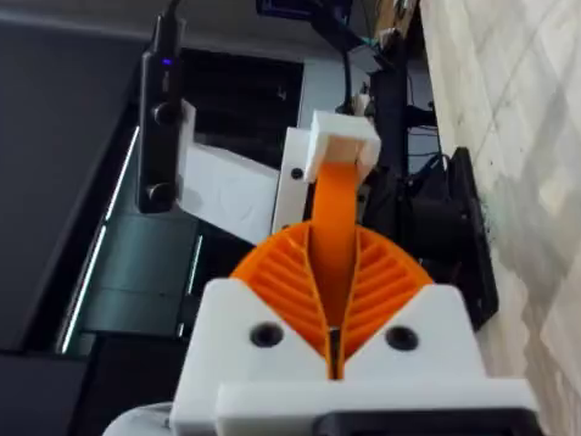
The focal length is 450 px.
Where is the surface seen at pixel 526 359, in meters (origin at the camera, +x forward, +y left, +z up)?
(0.319, -0.174, -0.105)

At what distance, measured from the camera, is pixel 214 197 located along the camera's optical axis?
0.327 metres

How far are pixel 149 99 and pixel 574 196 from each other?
0.294 meters

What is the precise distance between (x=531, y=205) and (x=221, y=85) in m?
2.151

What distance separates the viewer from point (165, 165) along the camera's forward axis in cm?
33.1

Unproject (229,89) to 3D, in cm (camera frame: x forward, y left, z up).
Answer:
(229.9, 30.9, 66.0)

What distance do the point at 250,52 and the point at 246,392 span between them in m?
2.345

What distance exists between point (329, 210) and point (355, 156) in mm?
30

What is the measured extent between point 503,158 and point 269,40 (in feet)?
6.689

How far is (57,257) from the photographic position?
1740 mm

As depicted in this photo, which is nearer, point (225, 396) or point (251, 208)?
point (225, 396)

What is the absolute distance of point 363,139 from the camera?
7.17 inches

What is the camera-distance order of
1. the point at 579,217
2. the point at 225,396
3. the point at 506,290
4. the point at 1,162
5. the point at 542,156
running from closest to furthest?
1. the point at 225,396
2. the point at 579,217
3. the point at 542,156
4. the point at 506,290
5. the point at 1,162

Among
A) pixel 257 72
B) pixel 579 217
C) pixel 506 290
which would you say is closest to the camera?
pixel 579 217

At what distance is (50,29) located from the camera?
2202mm

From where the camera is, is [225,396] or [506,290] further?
[506,290]

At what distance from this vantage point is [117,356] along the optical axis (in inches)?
54.51

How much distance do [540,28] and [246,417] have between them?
37.5cm

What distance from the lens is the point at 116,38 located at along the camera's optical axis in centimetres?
221.5

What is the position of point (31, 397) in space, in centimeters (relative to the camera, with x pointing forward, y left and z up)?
(140.3, 77.8, -54.2)

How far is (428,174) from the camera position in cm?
57.3

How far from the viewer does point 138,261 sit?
234.6cm

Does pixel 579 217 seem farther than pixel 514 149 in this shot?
No
